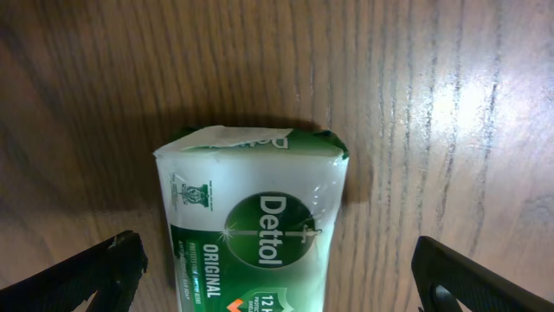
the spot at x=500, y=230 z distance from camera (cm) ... 12.3
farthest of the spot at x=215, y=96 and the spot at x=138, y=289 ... spot at x=138, y=289
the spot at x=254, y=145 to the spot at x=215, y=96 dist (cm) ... 2.7
